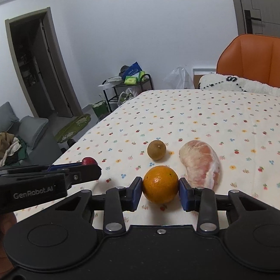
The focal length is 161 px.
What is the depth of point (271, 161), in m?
0.18
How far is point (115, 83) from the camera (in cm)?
181.1
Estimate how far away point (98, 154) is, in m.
0.26
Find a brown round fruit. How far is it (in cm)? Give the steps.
Position in the image: (157, 149)
Opposite edges: (152, 141), (161, 159)
Span in pixels = √((161 - 152)² + (159 - 141)²) = 20 px
Physical span ≈ 2.8 cm
Distance from the camera = focal length × physical span / span in pixels = 161 × 2.8 / 20 = 22.5 cm
